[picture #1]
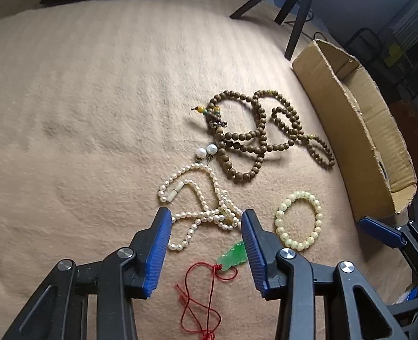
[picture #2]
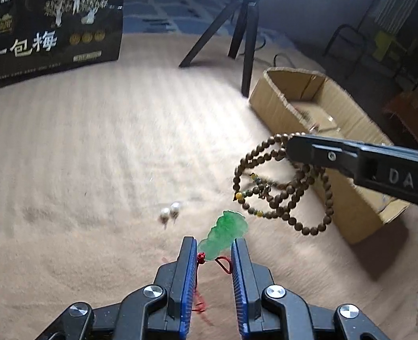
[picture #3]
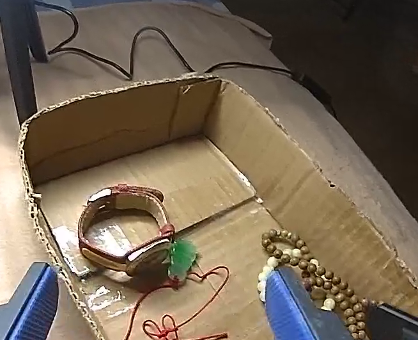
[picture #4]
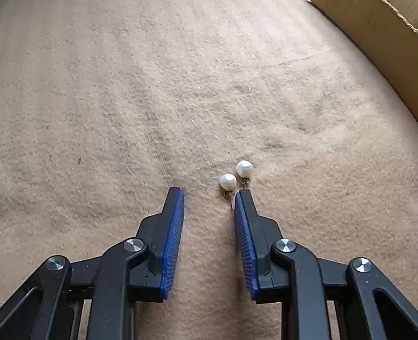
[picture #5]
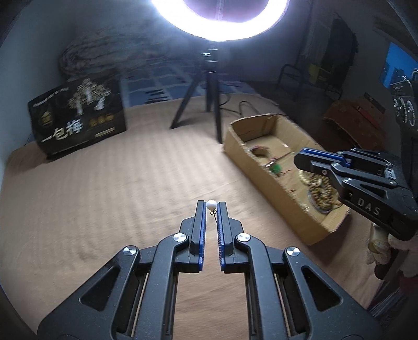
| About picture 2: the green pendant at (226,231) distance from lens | 126 mm |
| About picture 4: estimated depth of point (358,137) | 158 mm |
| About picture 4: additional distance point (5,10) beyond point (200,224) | 35 mm |
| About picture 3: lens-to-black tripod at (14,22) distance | 232 mm |
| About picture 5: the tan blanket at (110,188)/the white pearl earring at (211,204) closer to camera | The white pearl earring |
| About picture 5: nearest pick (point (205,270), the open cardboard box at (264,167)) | Point (205,270) |
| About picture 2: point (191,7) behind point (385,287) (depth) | 461 mm |
